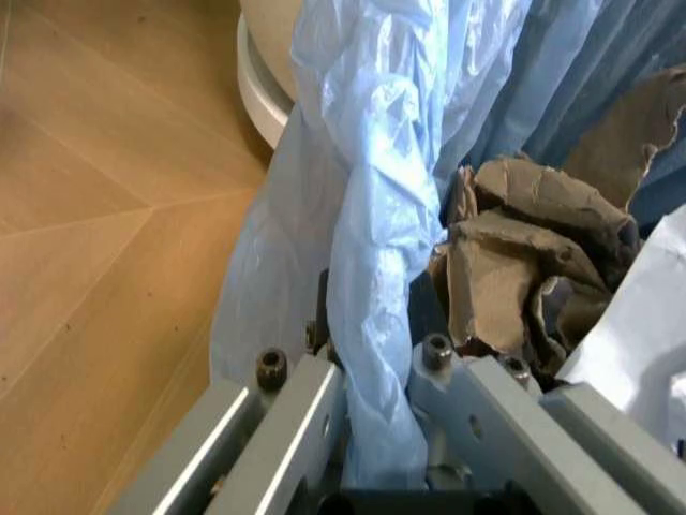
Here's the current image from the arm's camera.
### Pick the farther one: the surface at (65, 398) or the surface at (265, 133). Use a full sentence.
As for the surface at (65, 398) and the surface at (265, 133), the farther away is the surface at (265, 133).

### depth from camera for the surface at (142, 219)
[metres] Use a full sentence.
As far as I can tell, the surface at (142, 219) is 0.490 m from the camera.

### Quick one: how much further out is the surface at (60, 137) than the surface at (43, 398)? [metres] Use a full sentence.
The depth of the surface at (60, 137) minus the depth of the surface at (43, 398) comes out to 0.134 m.

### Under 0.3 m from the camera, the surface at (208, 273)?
nope

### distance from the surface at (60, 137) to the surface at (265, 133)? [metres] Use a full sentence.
As the crow flies, the surface at (60, 137) to the surface at (265, 133) is 0.310 m.

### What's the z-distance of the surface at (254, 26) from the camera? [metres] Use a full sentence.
The surface at (254, 26) has a depth from the camera of 0.427 m.

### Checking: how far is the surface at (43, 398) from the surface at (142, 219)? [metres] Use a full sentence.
The straight-line distance between the surface at (43, 398) and the surface at (142, 219) is 0.198 m.

